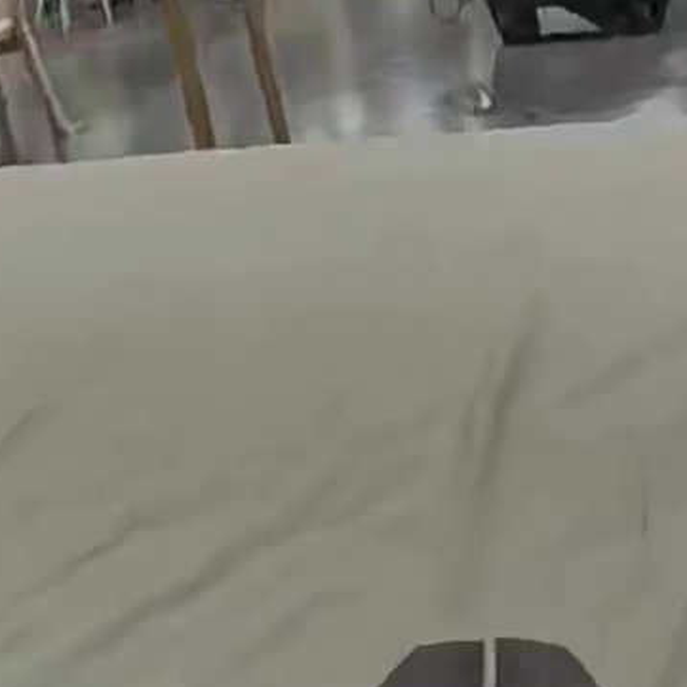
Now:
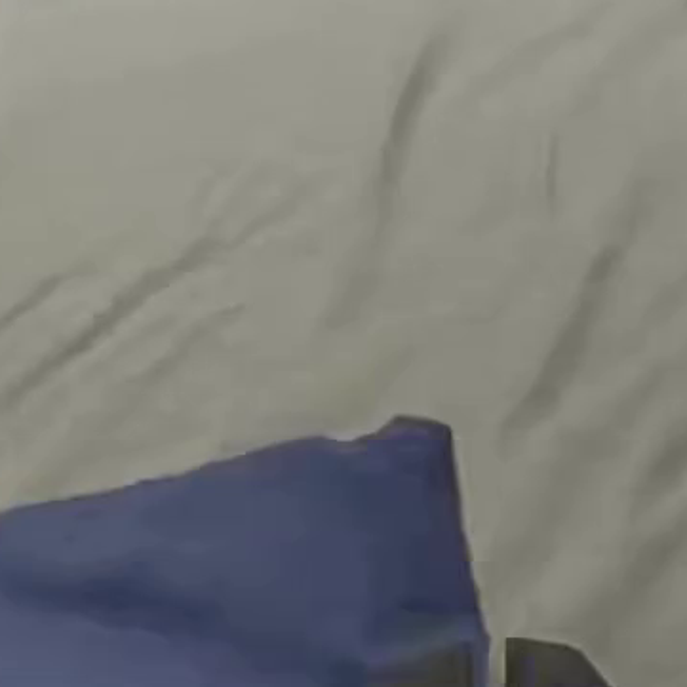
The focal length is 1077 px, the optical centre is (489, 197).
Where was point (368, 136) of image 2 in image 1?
[463, 427]
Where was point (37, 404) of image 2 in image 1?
[132, 651]
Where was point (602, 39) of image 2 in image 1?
out of view
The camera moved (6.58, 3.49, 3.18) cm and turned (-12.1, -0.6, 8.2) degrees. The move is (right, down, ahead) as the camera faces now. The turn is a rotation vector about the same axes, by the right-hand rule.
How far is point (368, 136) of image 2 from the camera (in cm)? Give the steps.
Same point in image 1: (463, 427)
Lens distortion: small
Without the rotation = (463, 427) rotated by (12.1, 0.6, -8.2) degrees = (491, 197)
Shift in x = 491 − 368 = 123 px
Pixels from centre = 491 − 489 = 2 px
Depth = (focal length × move right − pixels from centre × move ahead) ÷ shift = (1077 × 6.58 − 2 × 3.18) ÷ 123 = (7086.66 − 6.36) ÷ 123 = 7080.3 ÷ 123 = 57.6 cm
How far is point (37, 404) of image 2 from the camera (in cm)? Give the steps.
Same point in image 1: (132, 651)
Lens distortion: too large to triangulate
Depth ≈ 42.9 cm
